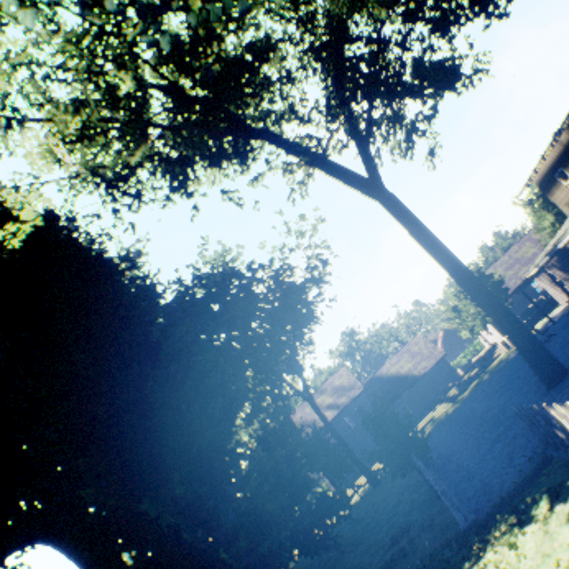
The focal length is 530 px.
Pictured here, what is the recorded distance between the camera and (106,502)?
22915 mm

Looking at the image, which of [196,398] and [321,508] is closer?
[321,508]

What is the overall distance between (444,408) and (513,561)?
3673cm

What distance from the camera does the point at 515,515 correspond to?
9.07m

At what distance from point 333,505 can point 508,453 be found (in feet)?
39.2

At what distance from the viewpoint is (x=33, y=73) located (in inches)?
899

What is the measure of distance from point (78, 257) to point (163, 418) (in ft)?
31.7

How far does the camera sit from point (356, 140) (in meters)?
19.5

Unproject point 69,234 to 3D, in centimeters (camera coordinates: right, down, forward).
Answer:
(-981, -225, 2732)

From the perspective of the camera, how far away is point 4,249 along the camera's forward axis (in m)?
27.9

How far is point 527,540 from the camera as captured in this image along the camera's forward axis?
793cm

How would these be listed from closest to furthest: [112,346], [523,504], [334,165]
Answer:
[523,504], [334,165], [112,346]

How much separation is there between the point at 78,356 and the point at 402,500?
53.3ft

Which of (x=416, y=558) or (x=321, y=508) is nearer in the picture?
(x=416, y=558)

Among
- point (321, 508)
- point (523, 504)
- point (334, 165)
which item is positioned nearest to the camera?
point (523, 504)

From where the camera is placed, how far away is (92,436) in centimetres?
2420

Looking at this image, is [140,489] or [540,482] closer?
[540,482]

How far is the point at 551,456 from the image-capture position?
32.9 feet

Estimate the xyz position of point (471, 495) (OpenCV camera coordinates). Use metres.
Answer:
(4.92, 5.57, 12.90)

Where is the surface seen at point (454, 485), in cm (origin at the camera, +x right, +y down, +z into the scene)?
(532, 630, 1539)

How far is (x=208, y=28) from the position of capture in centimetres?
1448

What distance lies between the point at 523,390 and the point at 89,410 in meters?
18.1

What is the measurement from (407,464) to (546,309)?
2667 centimetres
